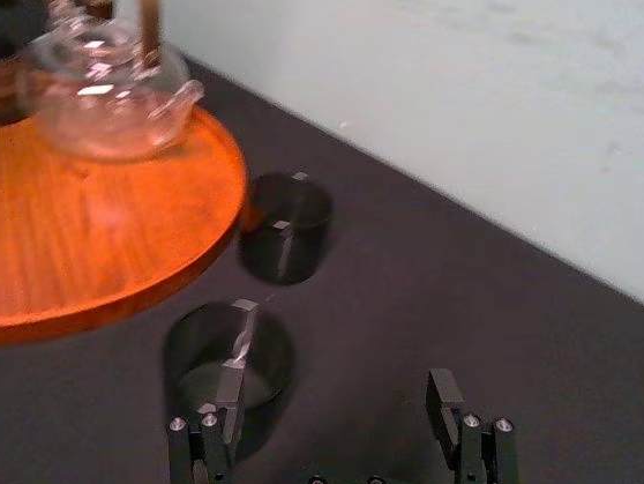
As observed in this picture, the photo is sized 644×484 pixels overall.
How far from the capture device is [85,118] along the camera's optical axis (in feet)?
1.210

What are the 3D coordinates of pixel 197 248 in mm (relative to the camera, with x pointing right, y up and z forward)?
(-95, -5, 348)

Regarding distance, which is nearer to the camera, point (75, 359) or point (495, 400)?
point (75, 359)

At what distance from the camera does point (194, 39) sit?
610 millimetres

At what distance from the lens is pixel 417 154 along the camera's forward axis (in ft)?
1.645

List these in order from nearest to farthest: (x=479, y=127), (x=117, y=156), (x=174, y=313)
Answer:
1. (x=174, y=313)
2. (x=117, y=156)
3. (x=479, y=127)

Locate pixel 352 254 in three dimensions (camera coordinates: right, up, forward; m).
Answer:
(0.026, -0.011, 0.387)

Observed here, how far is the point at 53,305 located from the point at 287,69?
38.1 centimetres

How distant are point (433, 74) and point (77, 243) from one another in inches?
13.96

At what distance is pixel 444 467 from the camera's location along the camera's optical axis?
0.262m

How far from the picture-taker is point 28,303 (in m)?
0.281

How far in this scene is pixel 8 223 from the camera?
327mm

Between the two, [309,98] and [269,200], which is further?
[309,98]

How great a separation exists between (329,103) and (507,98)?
200mm

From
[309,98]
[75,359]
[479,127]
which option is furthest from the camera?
[309,98]

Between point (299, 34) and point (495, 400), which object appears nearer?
point (495, 400)

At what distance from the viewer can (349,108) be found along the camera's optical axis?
0.522 meters

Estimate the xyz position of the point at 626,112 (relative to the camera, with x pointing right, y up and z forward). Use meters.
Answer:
(0.252, 0.107, 0.374)

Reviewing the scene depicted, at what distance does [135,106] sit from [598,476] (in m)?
0.426

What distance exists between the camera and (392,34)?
45.4 centimetres

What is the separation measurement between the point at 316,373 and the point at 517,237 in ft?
0.914

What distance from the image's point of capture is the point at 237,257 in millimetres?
355

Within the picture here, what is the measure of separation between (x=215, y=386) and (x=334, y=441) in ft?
0.251
